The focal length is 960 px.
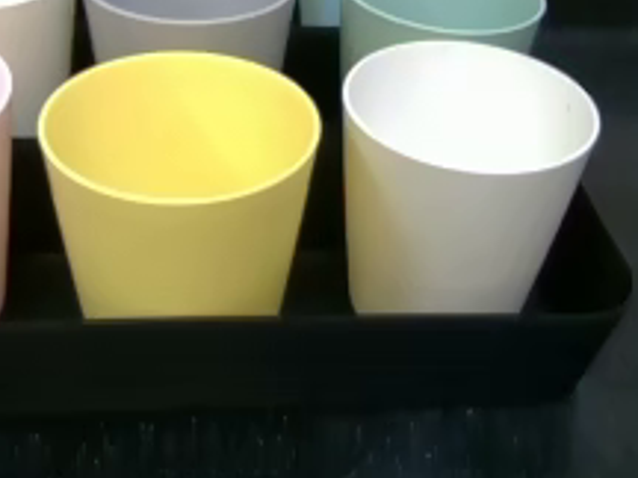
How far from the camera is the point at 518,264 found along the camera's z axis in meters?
0.29

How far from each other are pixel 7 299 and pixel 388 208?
13.7cm

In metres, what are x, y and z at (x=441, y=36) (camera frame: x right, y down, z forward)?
(0.043, -0.070, 0.326)

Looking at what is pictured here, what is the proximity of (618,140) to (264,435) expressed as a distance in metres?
0.26

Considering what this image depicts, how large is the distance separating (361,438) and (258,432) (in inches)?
1.23

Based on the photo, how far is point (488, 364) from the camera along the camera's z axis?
0.29 m

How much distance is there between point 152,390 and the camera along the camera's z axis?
0.29 m

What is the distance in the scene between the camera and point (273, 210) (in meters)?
0.25

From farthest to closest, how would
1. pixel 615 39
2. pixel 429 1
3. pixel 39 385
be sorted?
pixel 615 39
pixel 429 1
pixel 39 385

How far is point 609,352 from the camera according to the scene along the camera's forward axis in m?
0.34

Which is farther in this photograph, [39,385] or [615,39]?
[615,39]

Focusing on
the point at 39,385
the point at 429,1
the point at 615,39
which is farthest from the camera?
the point at 615,39

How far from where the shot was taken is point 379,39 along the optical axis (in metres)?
0.35

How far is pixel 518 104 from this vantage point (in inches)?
12.35

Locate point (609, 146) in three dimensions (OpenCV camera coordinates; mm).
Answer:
(140, -45, 457)

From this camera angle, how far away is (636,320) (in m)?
0.35

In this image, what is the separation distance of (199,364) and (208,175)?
66mm

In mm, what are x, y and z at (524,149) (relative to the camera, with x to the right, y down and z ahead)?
(68, -30, 315)

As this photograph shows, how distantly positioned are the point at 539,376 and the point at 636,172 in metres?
0.17

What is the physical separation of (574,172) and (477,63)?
6.0cm

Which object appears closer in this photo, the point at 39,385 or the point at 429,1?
the point at 39,385

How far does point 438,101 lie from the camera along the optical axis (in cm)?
32.0

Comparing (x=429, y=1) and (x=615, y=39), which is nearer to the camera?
(x=429, y=1)
